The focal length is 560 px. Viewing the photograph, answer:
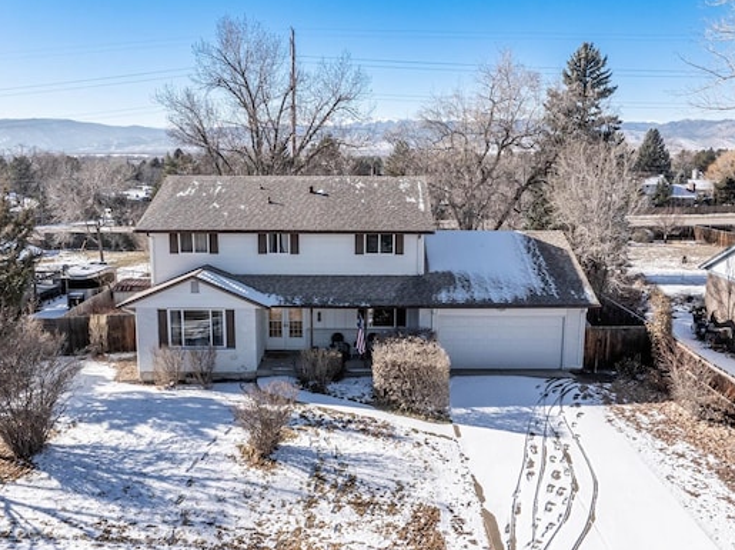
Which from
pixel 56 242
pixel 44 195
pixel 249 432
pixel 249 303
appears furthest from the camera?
pixel 44 195

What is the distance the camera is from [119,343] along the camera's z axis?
66.4 feet

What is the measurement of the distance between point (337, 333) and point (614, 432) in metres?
8.97

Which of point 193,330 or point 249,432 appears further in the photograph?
point 193,330

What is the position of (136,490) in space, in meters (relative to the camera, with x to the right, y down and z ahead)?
(-4.67, 4.34, 11.13)

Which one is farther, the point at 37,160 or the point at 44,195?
the point at 37,160

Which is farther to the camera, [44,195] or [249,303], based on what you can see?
[44,195]

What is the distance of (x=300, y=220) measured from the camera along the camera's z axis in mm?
19664

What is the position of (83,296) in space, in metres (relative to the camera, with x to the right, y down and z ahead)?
(-13.73, 1.03, 26.46)

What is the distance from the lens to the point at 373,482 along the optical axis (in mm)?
11818

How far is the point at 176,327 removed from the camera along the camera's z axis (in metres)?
17.5

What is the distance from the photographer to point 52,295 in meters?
28.9

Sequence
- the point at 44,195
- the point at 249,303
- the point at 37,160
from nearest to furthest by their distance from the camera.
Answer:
the point at 249,303 → the point at 44,195 → the point at 37,160

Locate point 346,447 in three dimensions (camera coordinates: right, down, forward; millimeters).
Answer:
(-515, 4051, 13214)

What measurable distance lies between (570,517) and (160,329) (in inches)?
496

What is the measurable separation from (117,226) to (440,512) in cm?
4887

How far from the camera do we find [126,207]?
53393 millimetres

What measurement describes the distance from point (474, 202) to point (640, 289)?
32.6ft

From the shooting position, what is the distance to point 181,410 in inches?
591

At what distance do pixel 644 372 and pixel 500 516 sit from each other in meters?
10.6

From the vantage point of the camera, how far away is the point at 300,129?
35.5 metres

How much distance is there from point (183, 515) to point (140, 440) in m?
3.54

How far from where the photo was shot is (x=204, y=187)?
69.7ft
